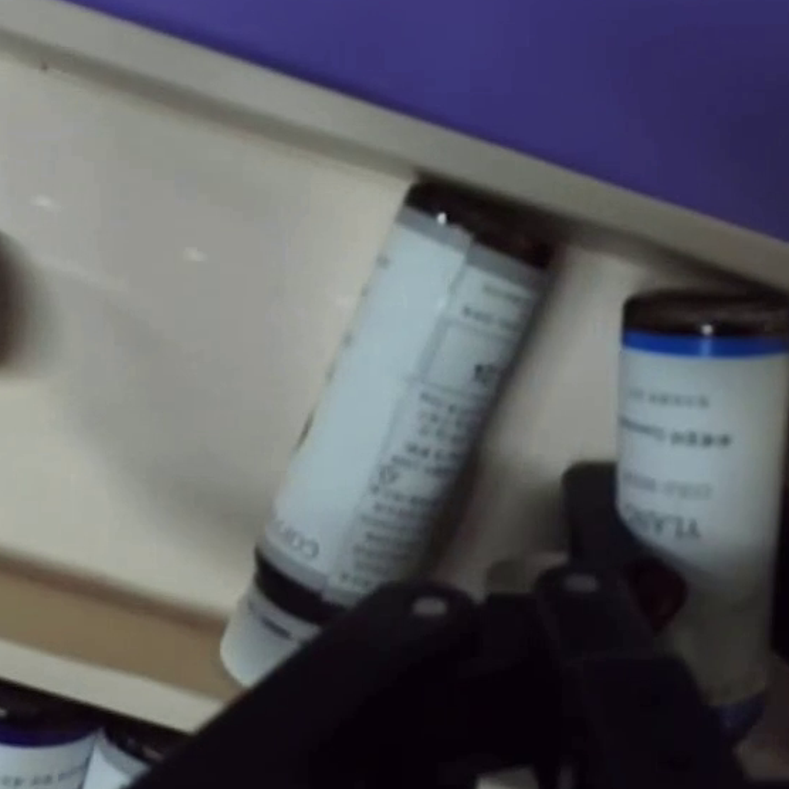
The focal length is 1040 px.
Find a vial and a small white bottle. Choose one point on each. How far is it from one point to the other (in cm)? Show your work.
Vial: at (451, 295), depth: about 14.5 cm
Small white bottle: at (10, 749), depth: about 15.7 cm
Offset across the image: about 9.5 cm
Depth offset = 15.7 - 14.5 = 1.2 cm
Total distance = sqrt(offset across the image^2 + depth offset^2) = sqrt(9.5^2 + 1.2^2) = 9.6 cm
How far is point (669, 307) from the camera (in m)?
0.14
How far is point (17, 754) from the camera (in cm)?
15.7
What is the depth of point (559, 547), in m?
0.17
